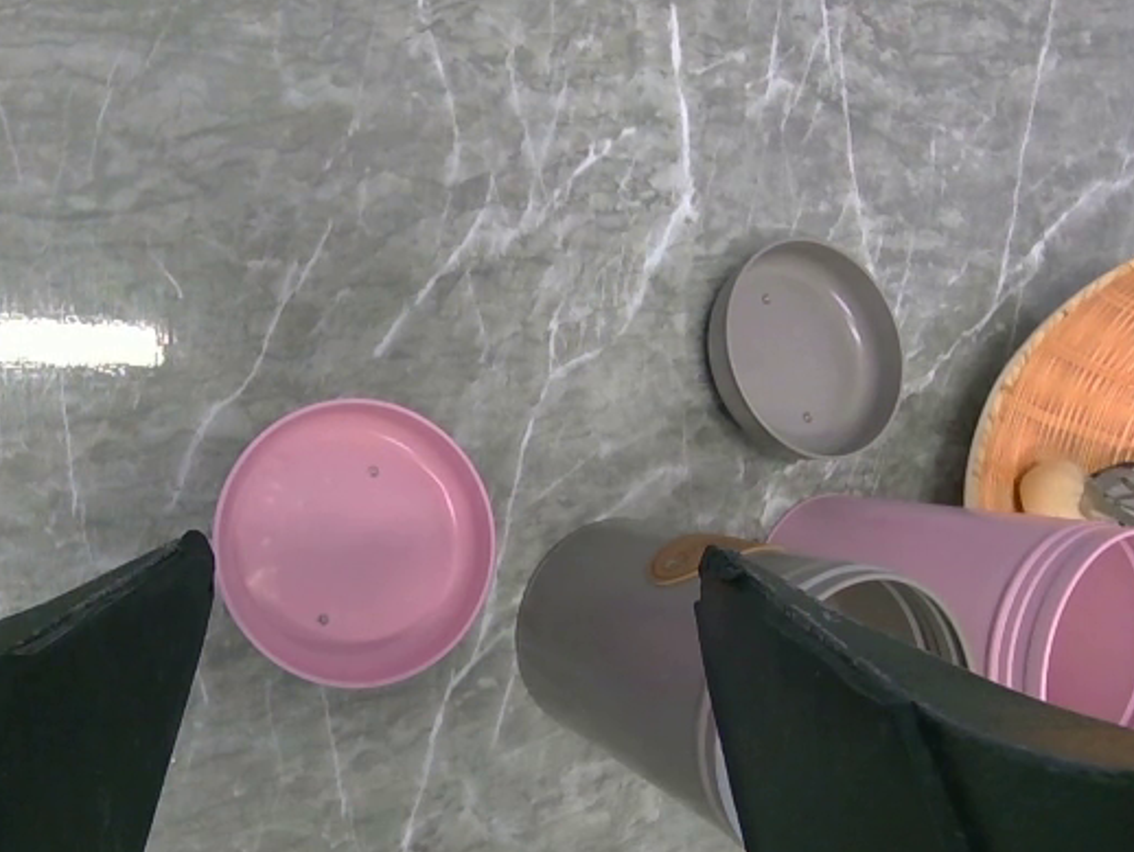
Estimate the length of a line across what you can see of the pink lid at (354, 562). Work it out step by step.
Physical size: about 11.3 cm
Edges: (354, 399), (354, 686)
Apparent size = 686 - 399 = 287 px
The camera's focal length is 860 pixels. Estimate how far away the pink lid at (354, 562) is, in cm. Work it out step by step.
Depth = focal length * physical size / apparent size = 860 * 11.3 / 287 = 33.9 cm
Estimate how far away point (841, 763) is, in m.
0.088
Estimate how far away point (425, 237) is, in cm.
36.9
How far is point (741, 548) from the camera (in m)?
0.311
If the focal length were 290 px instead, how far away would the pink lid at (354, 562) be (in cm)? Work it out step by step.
Depth = focal length * physical size / apparent size = 290 * 11.3 / 287 = 11.4 cm
